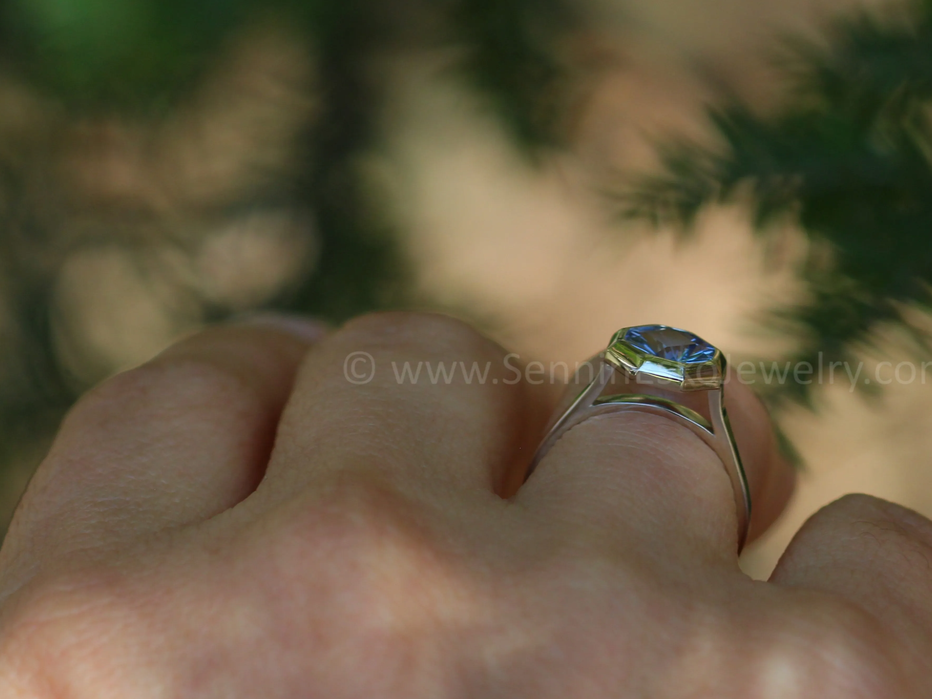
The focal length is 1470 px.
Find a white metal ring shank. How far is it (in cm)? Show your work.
Position in the image: (667, 409)
Edge pixels: (574, 398), (741, 461)
Span in pixels = √((741 - 574)² + (461 - 398)²) = 178 px
Real span ≈ 1.4 cm
Distance from the camera = focal length × real span / span in pixels = 1470 × 1.4 / 178 = 11.6 cm
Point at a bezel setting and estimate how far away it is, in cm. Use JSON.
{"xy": [664, 364], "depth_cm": 11.5}
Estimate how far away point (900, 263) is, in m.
0.135
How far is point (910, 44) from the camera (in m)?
0.141
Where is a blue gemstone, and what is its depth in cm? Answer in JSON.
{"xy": [670, 344], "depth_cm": 11.5}
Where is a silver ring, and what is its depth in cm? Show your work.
Position in the image: (664, 375)
Edge pixels: (588, 362), (746, 473)
Span in pixels = √((746 - 588)² + (473 - 362)²) = 193 px
Real span ≈ 1.5 cm
Distance from the camera = focal length × real span / span in pixels = 1470 × 1.5 / 193 = 11.4 cm
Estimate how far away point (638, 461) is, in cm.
11.0
